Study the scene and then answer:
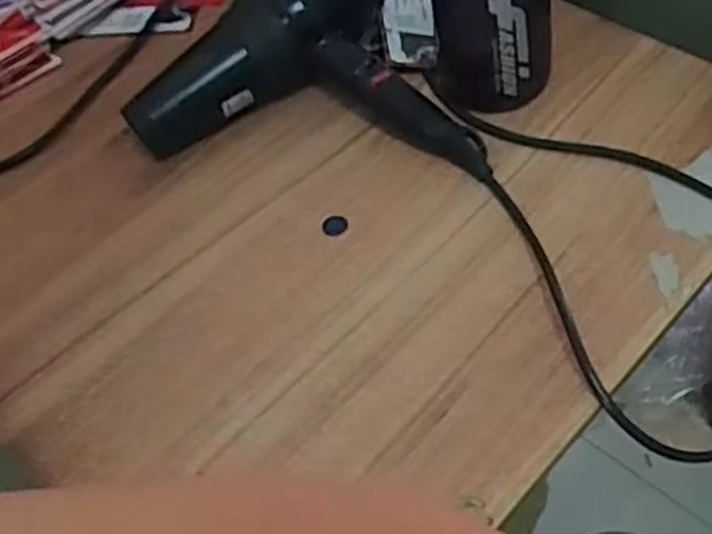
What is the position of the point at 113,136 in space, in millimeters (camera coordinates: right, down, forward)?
(-201, -109, 769)

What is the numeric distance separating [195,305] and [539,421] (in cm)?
26.5

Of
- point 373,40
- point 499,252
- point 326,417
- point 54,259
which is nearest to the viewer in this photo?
point 326,417

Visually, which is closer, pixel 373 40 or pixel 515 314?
pixel 515 314

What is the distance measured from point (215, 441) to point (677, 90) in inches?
17.60

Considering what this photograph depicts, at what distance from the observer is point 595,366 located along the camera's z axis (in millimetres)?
531

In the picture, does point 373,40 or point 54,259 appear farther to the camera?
point 373,40

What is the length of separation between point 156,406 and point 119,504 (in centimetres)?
25.7

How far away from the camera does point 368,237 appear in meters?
0.641

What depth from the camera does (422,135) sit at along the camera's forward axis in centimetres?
67.9

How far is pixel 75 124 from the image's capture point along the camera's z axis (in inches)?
31.22

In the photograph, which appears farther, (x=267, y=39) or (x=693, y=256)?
(x=267, y=39)

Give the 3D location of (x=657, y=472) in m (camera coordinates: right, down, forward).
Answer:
(0.450, 0.306, 1.209)

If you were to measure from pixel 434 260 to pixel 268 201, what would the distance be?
0.493 ft

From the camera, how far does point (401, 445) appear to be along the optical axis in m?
0.530

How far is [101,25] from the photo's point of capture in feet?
2.851

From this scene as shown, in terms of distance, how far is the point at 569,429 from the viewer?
508 millimetres

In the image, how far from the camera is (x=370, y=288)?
1.994 feet

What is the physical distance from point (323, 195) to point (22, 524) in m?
0.388

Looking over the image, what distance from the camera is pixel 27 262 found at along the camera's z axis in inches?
27.06

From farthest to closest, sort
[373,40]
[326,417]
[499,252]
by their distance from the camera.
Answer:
1. [373,40]
2. [499,252]
3. [326,417]

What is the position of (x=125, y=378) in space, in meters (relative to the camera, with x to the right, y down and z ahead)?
(-0.155, 0.078, 0.605)

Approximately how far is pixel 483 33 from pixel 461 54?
0.041 meters
